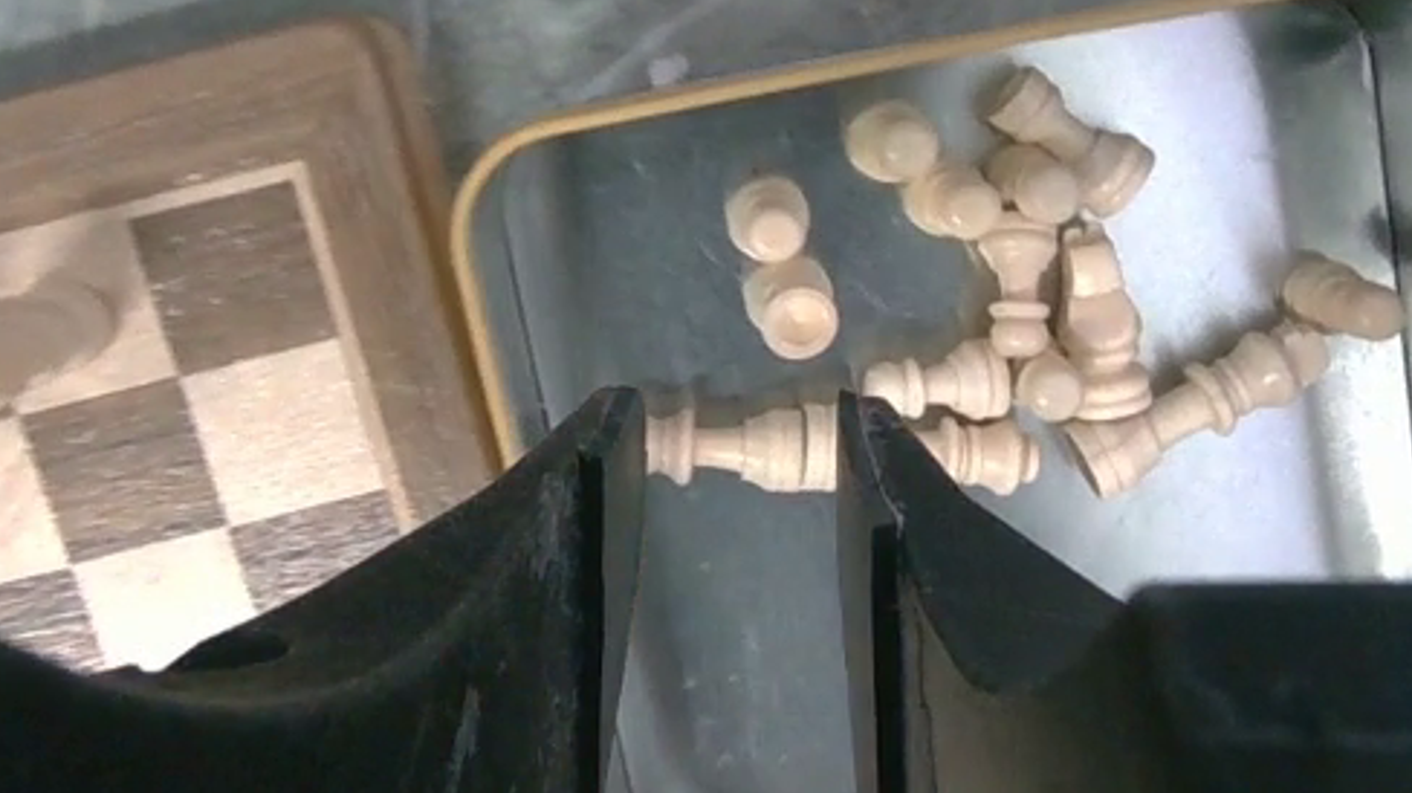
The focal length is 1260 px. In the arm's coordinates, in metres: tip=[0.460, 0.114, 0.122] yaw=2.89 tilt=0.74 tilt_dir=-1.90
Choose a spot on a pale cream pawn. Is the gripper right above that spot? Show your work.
Pale cream pawn: pixel (1262, 374)
Spot straight below the gripper: (728, 288)
Offset right in the image ≈ 0.108 m
Offset up in the image ≈ -0.017 m
Image right, in the arm's axes = (cos(yaw), sin(yaw)) = (cos(2.89), sin(2.89)) = (-0.969, 0.249)
Image up, in the arm's axes = (-sin(yaw), cos(yaw)) = (-0.249, -0.969)
Move = offset right · image right + offset up · image up = 0.108 · (-0.969, 0.249) + (-0.017) · (-0.249, -0.969) = (-0.100, 0.043) m
Target = tip + move = (0.460, 0.114) + (-0.100, 0.043) = (0.360, 0.157) m
Distance to move = √((-0.100)² + 0.043²) = 0.109 m
Lined up (within 0.02 m)? 0.109 ≥ 0.02, so no
